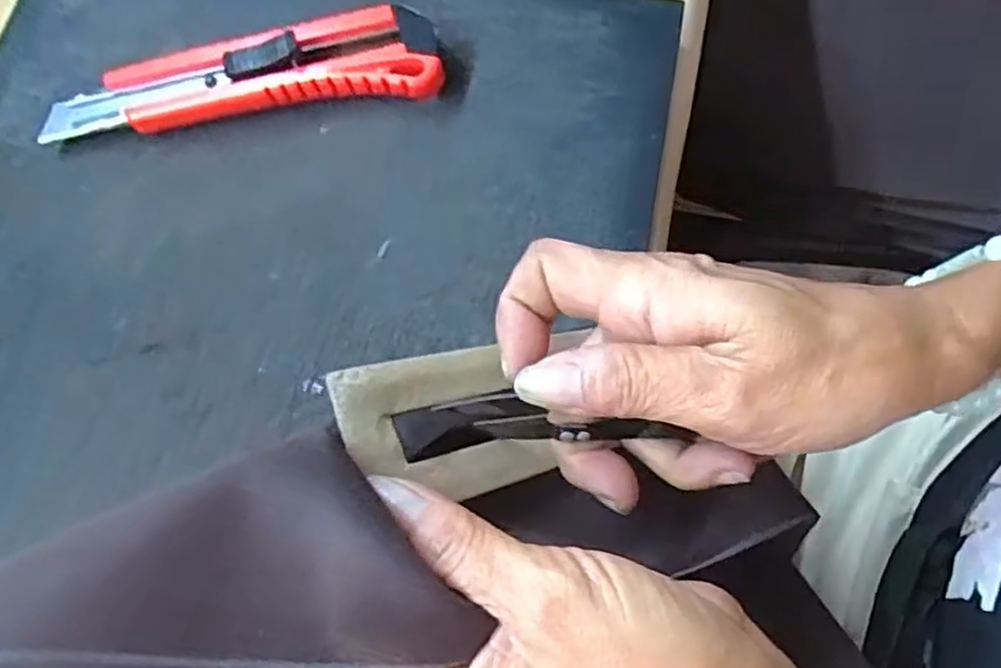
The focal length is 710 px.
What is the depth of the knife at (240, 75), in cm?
28.6
